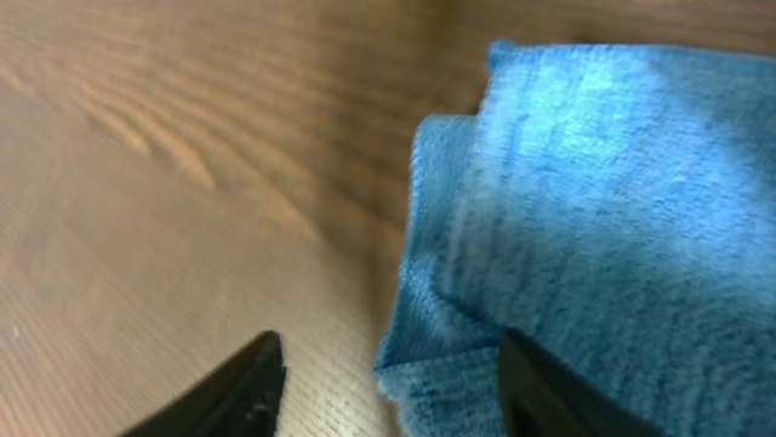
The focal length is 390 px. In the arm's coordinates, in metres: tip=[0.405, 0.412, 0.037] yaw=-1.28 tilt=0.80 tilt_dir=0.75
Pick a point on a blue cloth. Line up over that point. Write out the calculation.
Blue cloth: at (591, 228)
Where the gripper would land: (414, 355)
Offset right in the image ≈ 0.050 m
Offset up in the image ≈ 0.033 m
Image right, in the arm's axes = (cos(yaw), sin(yaw)) = (cos(-1.28), sin(-1.28)) = (0.287, -0.958)
Image up, in the arm's axes = (-sin(yaw), cos(yaw)) = (0.958, 0.287)
Move = offset right * image right + offset up * image up = 0.050 * (0.287, -0.958) + 0.033 * (0.958, 0.287) = (0.046, -0.038) m
Goal = tip + move = (0.405, 0.412) + (0.046, -0.038) = (0.451, 0.374) m
Length of the move = sqrt(0.046^2 + (-0.038)^2) = 0.060 m
Lined up before the move (within 0.02 m)? 0.060 >= 0.02, so no
